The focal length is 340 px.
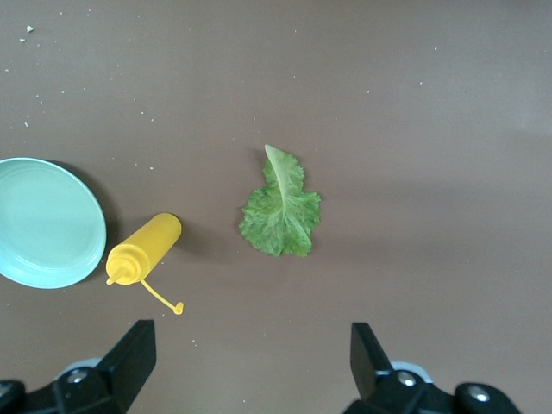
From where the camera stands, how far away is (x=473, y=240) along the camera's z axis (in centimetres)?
51.5

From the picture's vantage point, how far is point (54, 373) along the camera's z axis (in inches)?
22.68

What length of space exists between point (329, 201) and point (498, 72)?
0.29 metres

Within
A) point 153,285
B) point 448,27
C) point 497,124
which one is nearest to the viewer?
point 448,27

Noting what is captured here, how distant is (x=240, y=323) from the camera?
0.55 m

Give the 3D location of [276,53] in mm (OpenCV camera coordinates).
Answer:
(-2, -206, 441)

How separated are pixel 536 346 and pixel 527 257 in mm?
174

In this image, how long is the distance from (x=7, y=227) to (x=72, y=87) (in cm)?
23.6

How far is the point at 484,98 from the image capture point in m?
0.46

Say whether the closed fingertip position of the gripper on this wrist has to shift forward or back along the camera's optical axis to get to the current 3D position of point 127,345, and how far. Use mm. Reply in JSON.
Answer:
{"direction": "back", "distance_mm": 38}

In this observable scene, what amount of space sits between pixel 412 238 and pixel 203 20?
0.43m

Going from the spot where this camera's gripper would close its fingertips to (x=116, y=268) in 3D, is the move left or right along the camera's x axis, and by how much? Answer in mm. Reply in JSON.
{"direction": "left", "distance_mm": 163}

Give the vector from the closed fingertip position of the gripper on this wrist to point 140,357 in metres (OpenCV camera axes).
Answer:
(-0.045, 0.001, -0.030)

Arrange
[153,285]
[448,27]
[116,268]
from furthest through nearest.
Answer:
[153,285], [448,27], [116,268]

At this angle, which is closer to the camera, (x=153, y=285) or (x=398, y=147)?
(x=398, y=147)

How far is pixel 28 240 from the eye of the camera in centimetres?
50.3

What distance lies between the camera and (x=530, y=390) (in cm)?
59.7

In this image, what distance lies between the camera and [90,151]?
0.47m

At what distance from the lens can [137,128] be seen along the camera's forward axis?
465mm

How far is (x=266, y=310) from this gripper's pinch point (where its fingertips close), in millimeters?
396

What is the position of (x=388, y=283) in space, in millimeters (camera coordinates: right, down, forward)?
(177, 120, 534)

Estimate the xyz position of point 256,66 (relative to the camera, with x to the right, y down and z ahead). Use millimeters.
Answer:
(-29, -190, 445)

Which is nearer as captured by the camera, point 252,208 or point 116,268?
point 116,268

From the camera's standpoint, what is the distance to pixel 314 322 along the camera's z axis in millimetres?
552

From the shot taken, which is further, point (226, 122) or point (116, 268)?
point (226, 122)

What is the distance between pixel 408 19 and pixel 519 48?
15.7 cm

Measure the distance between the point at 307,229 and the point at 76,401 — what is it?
1.370 ft
